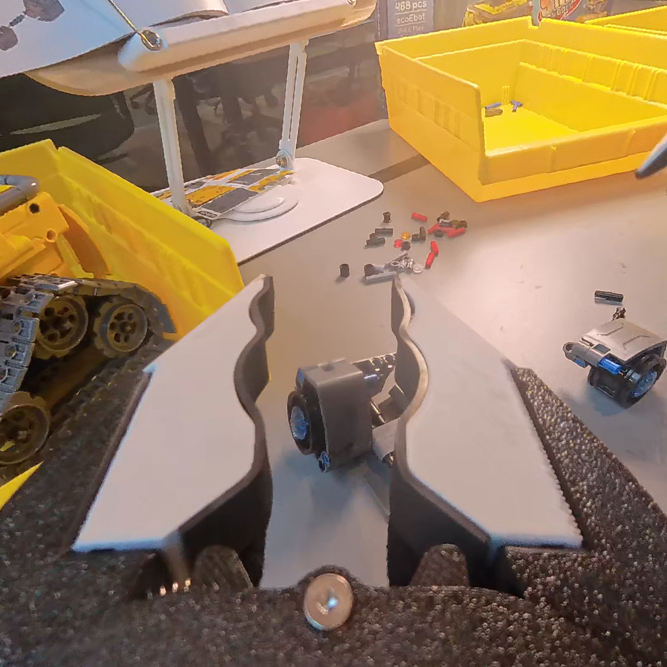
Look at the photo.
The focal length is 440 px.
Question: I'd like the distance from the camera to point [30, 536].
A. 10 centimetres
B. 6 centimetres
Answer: B

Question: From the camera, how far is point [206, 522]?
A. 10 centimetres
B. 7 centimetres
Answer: B

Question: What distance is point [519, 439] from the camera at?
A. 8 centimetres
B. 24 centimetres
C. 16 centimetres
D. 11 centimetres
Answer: A

